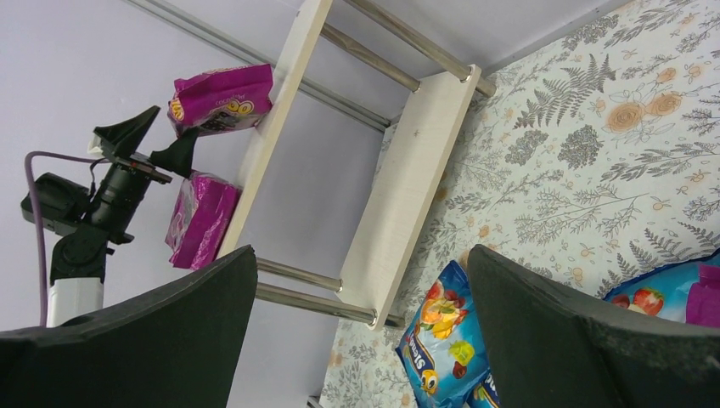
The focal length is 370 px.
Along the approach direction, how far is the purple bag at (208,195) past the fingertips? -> About 247 mm
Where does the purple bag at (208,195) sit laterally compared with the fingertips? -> Left 208 mm
